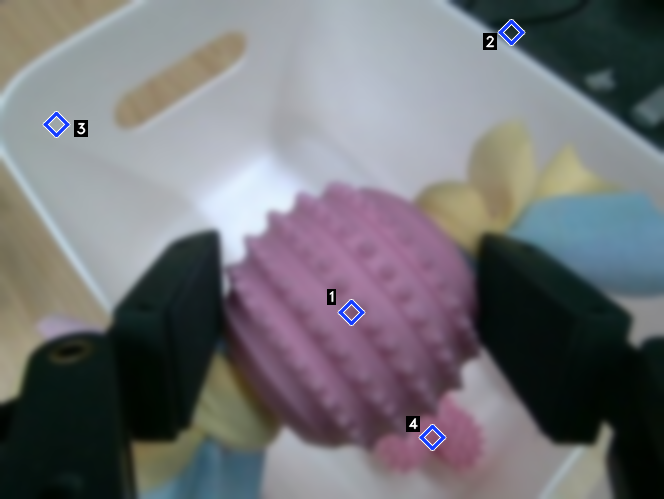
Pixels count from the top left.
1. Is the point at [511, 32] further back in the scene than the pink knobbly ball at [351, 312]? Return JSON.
{"result": true}
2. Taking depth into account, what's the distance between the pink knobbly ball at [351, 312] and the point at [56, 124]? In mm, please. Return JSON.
{"result_mm": 180}
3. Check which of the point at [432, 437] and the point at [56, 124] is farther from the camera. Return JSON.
{"result": "point at [432, 437]"}
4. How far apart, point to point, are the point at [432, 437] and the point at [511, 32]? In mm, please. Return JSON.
{"result_mm": 1324}
